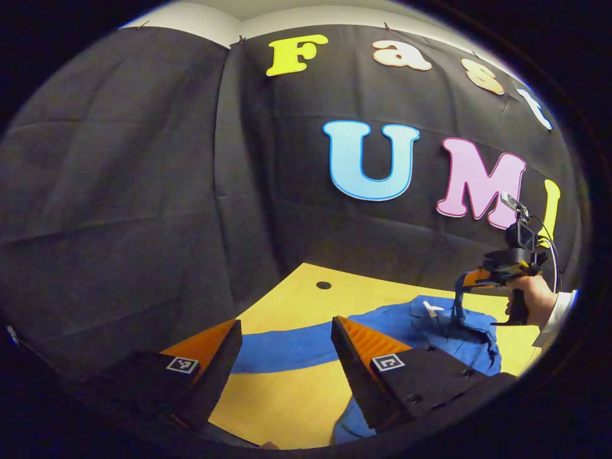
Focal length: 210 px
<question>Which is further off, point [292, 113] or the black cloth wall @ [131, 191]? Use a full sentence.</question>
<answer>Of point [292, 113] and the black cloth wall @ [131, 191], the more remote from the camera is point [292, 113].</answer>
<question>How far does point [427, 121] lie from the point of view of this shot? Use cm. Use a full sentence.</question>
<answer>From the viewpoint of this photo, point [427, 121] is 50.4 centimeters away.</answer>
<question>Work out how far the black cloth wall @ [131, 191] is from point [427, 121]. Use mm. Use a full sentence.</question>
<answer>Going straight from the black cloth wall @ [131, 191] to point [427, 121] covers 1037 millimeters.</answer>
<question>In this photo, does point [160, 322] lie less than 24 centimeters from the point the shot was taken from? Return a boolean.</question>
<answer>False</answer>
